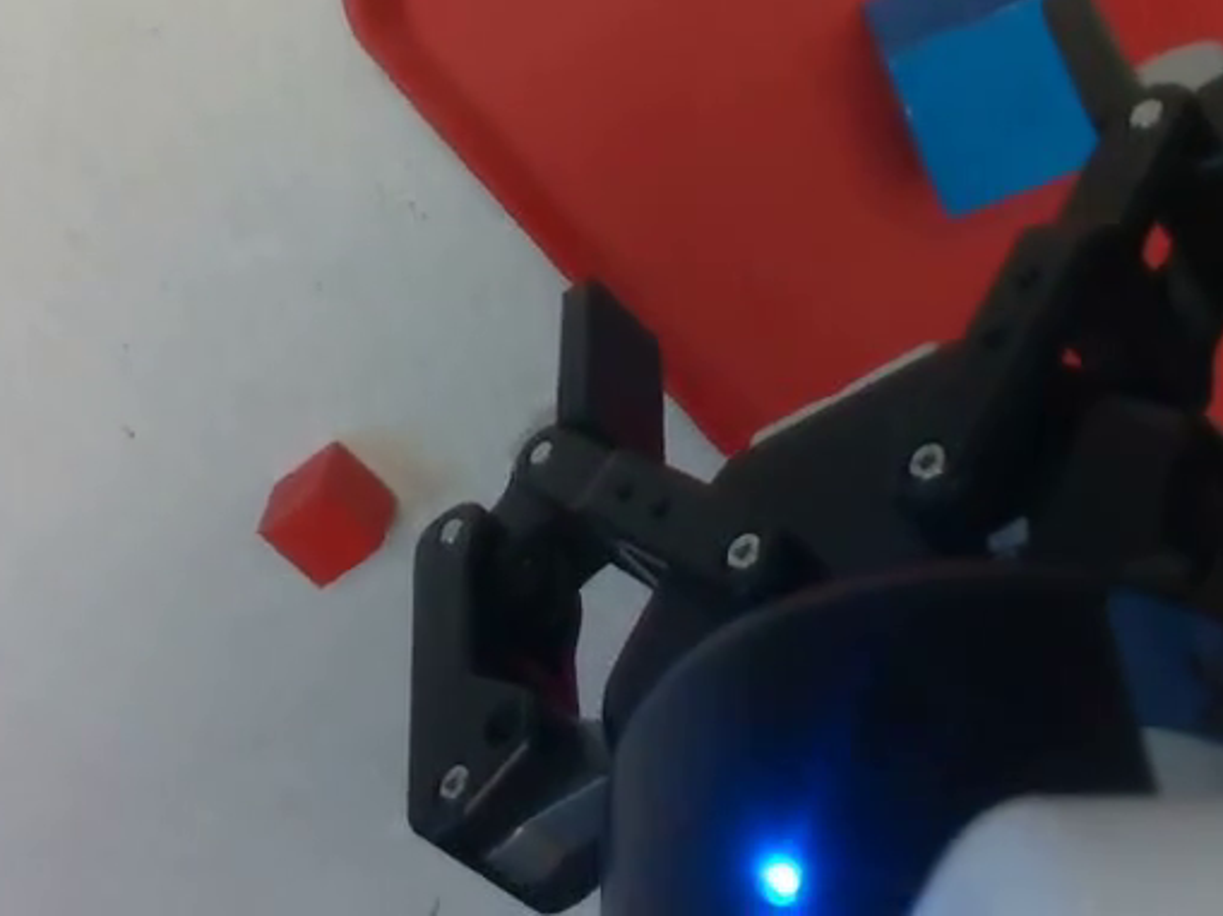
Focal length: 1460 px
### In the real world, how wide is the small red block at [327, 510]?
3.9 centimetres.

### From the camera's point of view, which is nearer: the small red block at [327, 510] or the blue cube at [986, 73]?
The blue cube.

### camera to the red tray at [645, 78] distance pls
42.1 centimetres.

